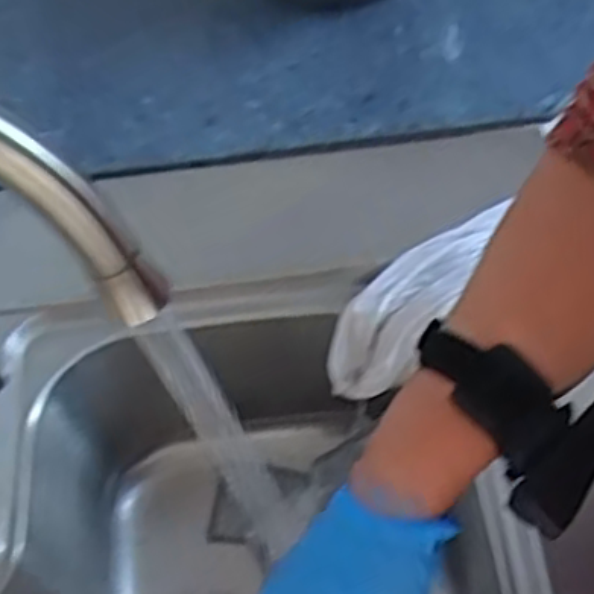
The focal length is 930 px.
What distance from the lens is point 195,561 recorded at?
76.2cm

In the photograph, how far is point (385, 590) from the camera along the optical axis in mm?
405

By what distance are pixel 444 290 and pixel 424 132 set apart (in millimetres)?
165

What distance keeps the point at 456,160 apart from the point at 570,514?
1.291 feet

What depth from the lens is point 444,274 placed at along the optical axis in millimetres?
674

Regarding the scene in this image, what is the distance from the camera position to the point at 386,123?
772 millimetres

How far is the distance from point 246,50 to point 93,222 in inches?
21.33

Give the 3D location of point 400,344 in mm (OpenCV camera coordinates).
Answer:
(73, 33, 651)

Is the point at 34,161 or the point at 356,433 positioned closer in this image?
the point at 34,161

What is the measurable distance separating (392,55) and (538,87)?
13.3 cm

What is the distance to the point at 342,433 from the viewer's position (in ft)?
2.581

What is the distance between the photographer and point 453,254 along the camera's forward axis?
0.681 meters

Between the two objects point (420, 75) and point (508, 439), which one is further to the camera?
point (420, 75)

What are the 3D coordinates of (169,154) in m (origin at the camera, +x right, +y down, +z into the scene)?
(-0.103, -0.116, 0.772)

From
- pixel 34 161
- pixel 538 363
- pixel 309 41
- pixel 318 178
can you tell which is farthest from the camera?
pixel 309 41

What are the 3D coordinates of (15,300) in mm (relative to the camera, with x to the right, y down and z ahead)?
(-228, 3, 777)

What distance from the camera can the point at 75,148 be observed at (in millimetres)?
777

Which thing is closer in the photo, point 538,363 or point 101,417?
point 538,363

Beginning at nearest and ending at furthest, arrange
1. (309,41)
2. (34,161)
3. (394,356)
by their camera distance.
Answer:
(34,161) < (394,356) < (309,41)

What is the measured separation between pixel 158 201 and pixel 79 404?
0.560 feet

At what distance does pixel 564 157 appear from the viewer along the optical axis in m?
0.419

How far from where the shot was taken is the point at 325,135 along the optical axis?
30.07 inches

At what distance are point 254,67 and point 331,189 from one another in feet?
0.499
